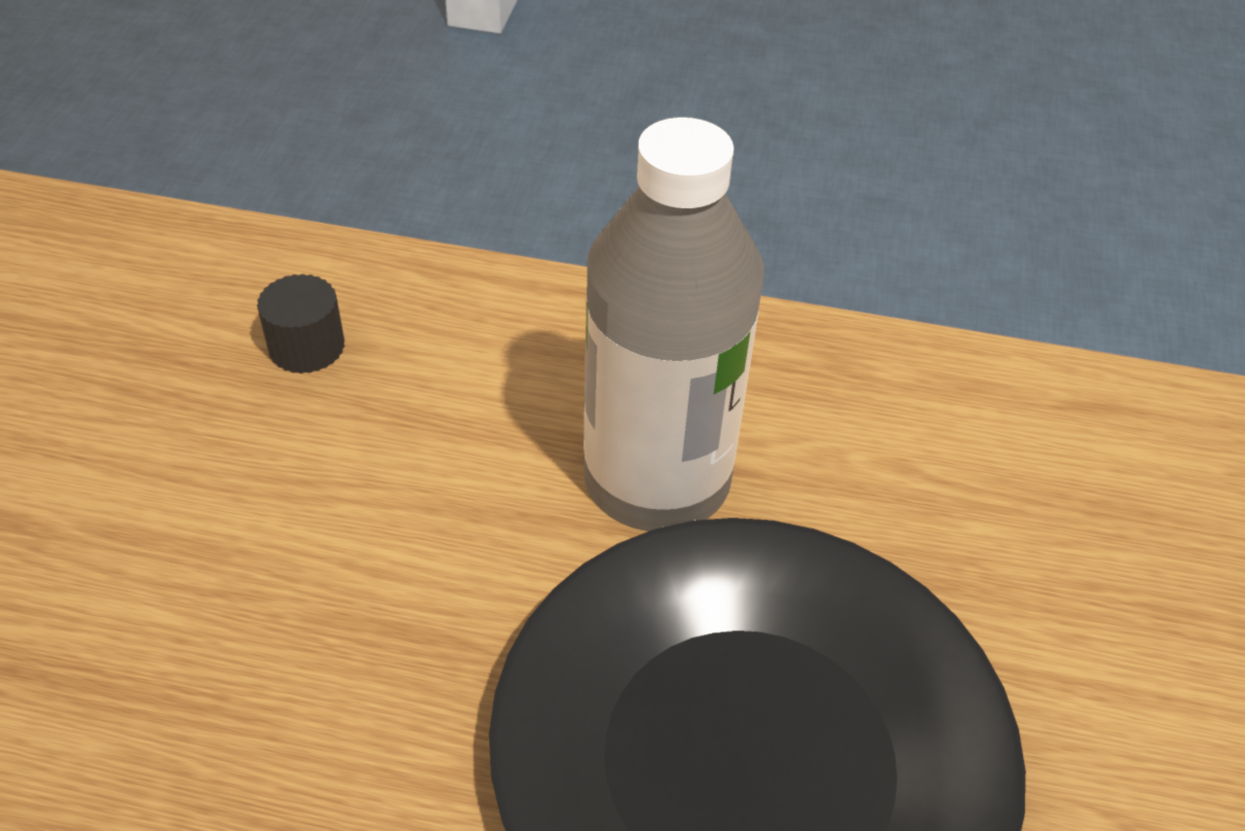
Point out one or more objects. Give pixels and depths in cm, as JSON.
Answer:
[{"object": "cap", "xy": [301, 323], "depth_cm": 53.4}]

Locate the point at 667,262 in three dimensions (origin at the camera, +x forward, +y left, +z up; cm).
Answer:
(41.0, -1.5, 5.0)

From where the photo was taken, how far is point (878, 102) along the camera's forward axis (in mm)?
2153

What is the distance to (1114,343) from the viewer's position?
5.844ft

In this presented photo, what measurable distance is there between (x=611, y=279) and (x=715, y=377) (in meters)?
0.052

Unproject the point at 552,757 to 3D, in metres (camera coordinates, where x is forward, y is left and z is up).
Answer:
(0.424, 0.023, -0.115)

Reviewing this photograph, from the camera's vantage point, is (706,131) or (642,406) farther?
(642,406)

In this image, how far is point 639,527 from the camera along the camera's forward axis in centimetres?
50.3

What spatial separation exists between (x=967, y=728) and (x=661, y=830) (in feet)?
0.362

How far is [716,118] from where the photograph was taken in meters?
2.107

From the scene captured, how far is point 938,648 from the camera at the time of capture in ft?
1.481

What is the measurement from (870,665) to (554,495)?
142 mm

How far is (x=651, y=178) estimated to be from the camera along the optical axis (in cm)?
39.7

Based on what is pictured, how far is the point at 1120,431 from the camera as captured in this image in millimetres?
547

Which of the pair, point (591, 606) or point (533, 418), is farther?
point (533, 418)

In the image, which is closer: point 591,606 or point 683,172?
point 683,172

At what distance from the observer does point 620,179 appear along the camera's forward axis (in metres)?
1.990

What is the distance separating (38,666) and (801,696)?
274 millimetres
